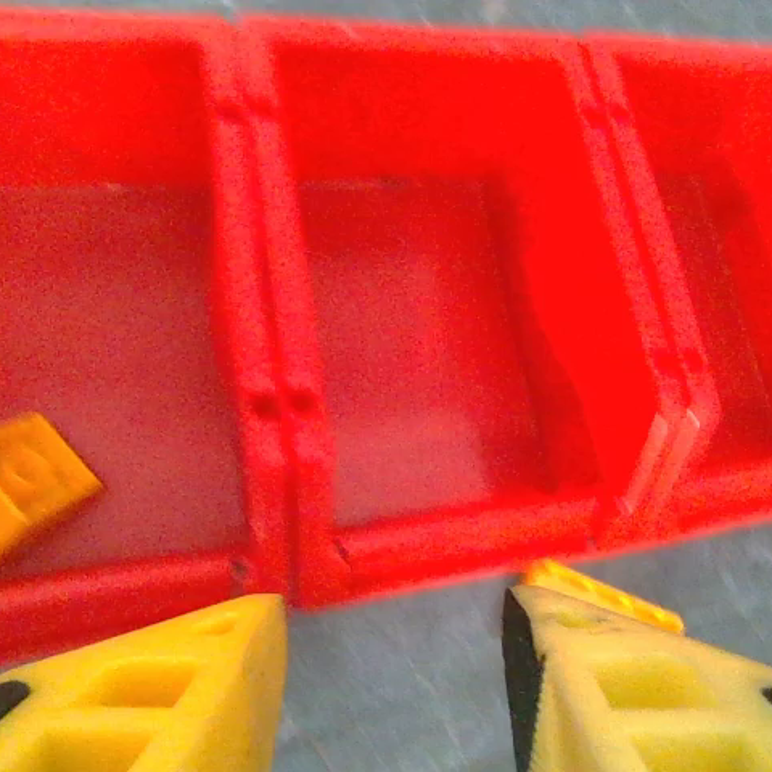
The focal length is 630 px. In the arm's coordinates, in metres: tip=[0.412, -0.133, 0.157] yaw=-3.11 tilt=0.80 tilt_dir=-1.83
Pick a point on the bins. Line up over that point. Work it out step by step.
Bins: pixel (269, 369)
Spot straight below the gripper: (299, 604)
Gap right in the picture: about -0.015 m
Gap up in the picture: about 0.060 m
Picture right, in the arm's axes = (cos(yaw), sin(yaw)) = (cos(-3.11), sin(-3.11)) = (-1.000, -0.032)
Picture up, in the arm's axes = (-sin(yaw), cos(yaw)) = (0.032, -1.000)
Move = gap right * picture right + gap up * picture up = -0.015 * (-1.000, -0.032) + 0.060 * (0.032, -1.000) = (0.017, -0.060) m
New position = tip + move = (0.412, -0.133) + (0.017, -0.060) = (0.429, -0.193) m
Length of the move = sqrt(0.017^2 + (-0.060)^2) = 0.062 m
Lined up to begin with (within 0.02 m)? 0.062 >= 0.02, so no
